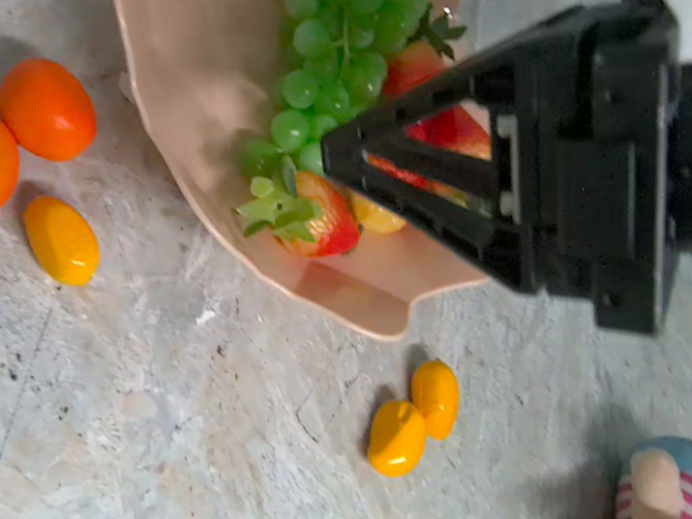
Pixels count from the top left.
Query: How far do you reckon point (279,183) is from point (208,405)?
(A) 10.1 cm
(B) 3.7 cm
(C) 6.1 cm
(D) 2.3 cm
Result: A
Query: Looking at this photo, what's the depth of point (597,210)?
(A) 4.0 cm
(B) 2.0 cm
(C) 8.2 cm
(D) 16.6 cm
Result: D
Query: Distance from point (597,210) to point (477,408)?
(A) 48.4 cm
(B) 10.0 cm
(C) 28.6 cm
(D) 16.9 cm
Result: C
